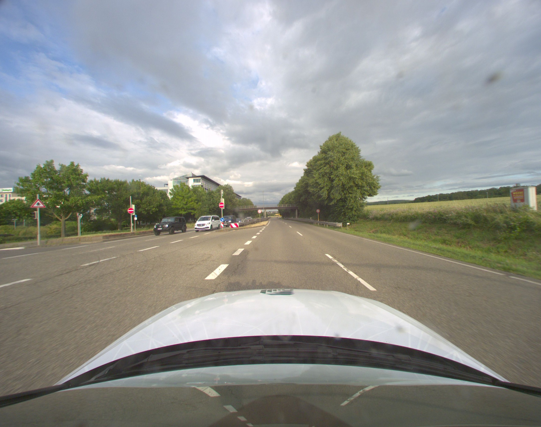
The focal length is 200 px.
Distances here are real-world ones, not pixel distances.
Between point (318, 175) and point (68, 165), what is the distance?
34.2m

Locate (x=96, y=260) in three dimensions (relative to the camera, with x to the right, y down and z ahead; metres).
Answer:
(-7.04, 1.88, 8.02)

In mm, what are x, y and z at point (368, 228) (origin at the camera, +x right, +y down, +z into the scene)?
(9785, 1632, 21090)

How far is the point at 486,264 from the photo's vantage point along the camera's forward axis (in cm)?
595

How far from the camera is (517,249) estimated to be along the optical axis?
8188 millimetres

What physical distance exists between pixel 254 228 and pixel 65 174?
26.9 m

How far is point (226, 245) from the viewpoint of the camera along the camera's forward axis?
10.7 meters

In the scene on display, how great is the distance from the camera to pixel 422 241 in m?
11.8

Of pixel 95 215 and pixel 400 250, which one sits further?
pixel 95 215

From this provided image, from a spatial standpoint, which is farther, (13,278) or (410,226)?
(410,226)

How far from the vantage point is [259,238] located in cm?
1363

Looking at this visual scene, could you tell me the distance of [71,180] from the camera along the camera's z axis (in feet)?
89.9

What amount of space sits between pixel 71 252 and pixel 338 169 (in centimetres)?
2703

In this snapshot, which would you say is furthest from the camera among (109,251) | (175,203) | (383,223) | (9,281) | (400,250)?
(175,203)

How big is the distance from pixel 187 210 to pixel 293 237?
1989 inches

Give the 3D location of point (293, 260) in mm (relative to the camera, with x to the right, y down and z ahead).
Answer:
(651, 1597, 6747)

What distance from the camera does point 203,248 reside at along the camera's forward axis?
385 inches

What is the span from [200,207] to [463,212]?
5396 cm

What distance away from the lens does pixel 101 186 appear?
35.6 m

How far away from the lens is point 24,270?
269 inches

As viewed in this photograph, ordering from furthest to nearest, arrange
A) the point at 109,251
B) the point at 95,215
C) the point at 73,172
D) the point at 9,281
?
the point at 95,215 → the point at 73,172 → the point at 109,251 → the point at 9,281

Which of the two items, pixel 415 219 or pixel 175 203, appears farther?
pixel 175 203

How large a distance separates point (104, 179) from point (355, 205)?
43.2m
